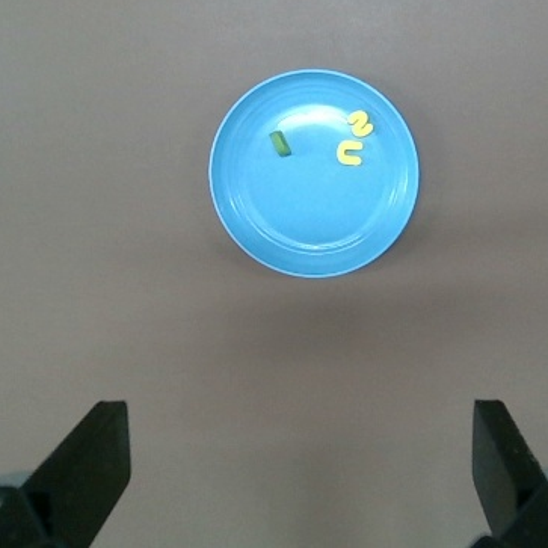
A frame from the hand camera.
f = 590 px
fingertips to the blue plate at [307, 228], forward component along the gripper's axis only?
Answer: 40.9 cm
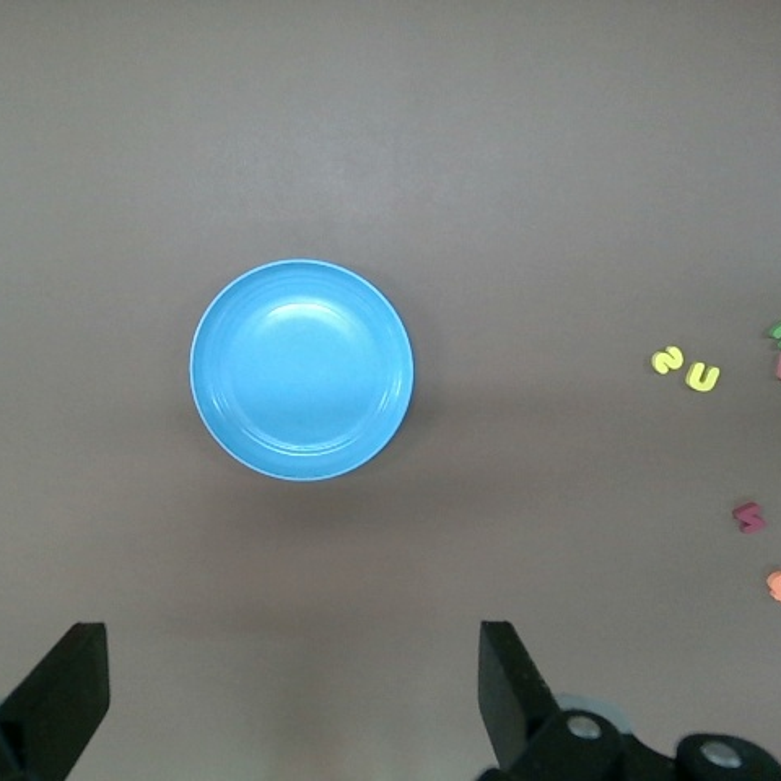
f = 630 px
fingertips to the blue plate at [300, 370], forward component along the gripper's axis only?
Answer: 41.4 cm
